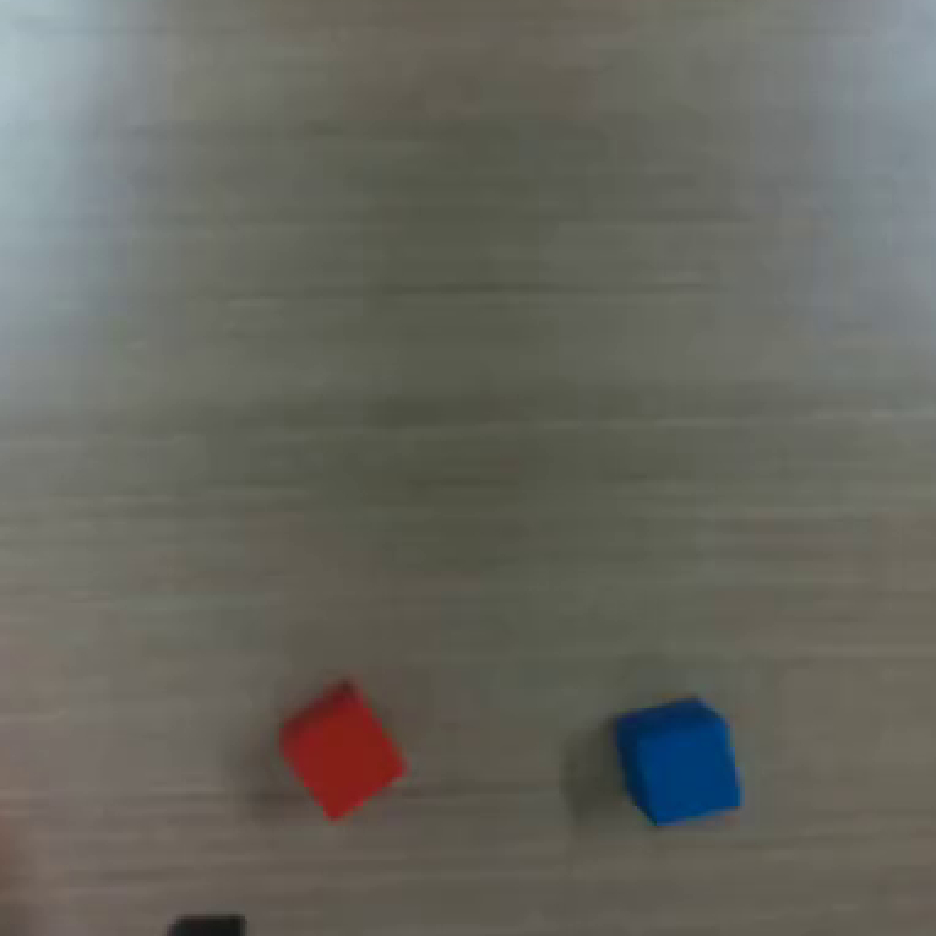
Prompt: Measured side to side, is the blue cube at column 675, row 746 larger than 0.07 m? Return a boolean.
Response: False

Prompt: So how far away from us is the blue cube at column 675, row 746 in this picture in m? Digits only.
Response: 0.413

